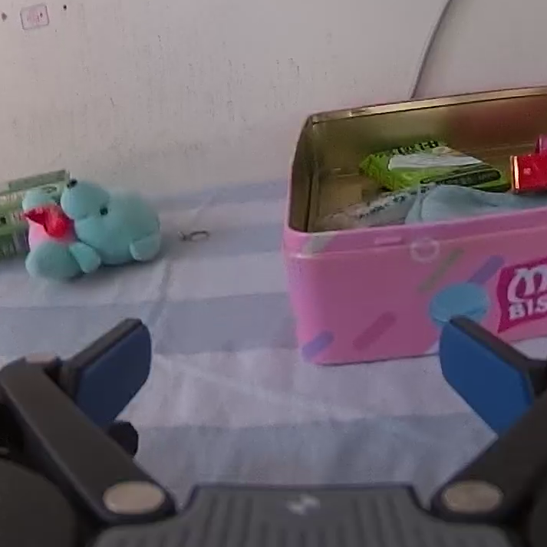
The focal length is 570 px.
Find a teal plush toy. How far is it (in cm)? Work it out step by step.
Location: (90, 229)
Opposite edges: (78, 181), (98, 268)
Apparent size = sqrt((98 - 78)**2 + (268 - 181)**2) = 89 px
Actual size ~ 6.6 cm
Distance from the camera = focal length * actual size / apparent size = 570 * 6.6 / 89 = 42.3 cm
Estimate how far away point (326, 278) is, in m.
0.256
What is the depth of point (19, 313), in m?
0.367
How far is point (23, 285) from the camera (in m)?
0.413
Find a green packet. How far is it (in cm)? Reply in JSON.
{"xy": [426, 163], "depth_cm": 46.5}
